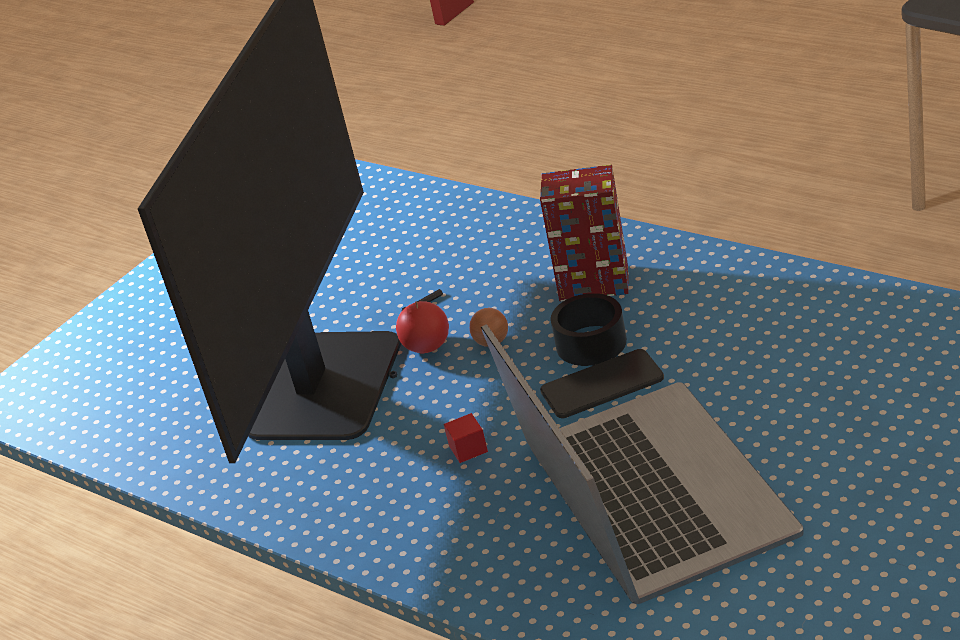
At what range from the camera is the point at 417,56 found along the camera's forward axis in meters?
4.456

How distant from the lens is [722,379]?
2.081 meters

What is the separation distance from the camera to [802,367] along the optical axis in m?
2.071

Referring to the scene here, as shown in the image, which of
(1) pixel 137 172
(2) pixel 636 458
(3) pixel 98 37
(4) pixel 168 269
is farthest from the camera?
(3) pixel 98 37

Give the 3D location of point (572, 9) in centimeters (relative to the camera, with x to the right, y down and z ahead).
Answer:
(25.2, -84.6, 451.3)

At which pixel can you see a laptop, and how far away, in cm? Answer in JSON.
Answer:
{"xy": [653, 485], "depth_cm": 192.9}

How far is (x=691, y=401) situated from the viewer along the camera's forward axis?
2039mm

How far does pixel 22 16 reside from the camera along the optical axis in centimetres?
518.2

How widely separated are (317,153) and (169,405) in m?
0.399

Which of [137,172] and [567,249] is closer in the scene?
[567,249]

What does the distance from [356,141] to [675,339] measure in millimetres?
2106

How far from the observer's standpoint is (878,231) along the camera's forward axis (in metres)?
3.422

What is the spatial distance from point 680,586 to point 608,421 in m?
0.290

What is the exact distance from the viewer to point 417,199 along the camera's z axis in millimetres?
2566

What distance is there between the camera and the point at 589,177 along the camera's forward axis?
220.5 cm

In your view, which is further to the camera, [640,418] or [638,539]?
[640,418]

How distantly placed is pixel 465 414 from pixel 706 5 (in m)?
2.536

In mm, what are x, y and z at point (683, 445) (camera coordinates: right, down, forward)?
(243, 150, 1977)
